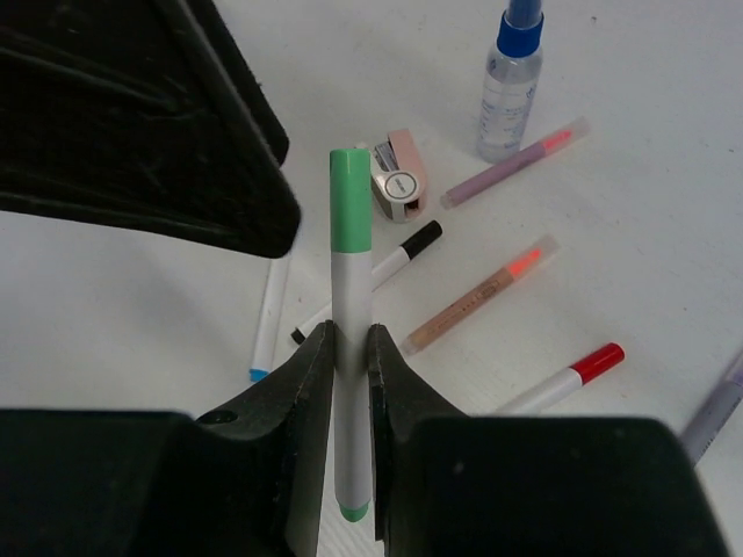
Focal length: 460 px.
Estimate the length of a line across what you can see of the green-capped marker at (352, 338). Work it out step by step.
Actual size ~ 12.2 cm
Edge pixels: (350, 149), (355, 521)
Size in pixels = sqrt((355 - 350)**2 + (521 - 149)**2) = 372 px
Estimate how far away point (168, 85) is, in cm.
7.9
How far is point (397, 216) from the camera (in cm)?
31.2
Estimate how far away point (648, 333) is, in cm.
27.1
